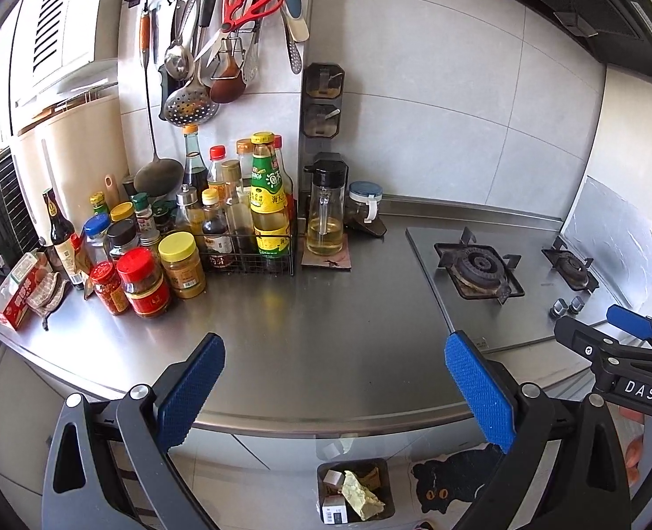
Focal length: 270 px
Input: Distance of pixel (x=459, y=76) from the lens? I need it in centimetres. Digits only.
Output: 51.7
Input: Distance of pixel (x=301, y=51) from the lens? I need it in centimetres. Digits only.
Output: 40.0
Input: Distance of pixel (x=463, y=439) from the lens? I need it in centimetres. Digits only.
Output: 65.6
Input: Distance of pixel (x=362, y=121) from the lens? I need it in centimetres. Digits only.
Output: 61.1
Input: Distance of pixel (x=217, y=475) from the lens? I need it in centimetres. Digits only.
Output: 78.1
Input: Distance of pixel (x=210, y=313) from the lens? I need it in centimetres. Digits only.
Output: 44.8
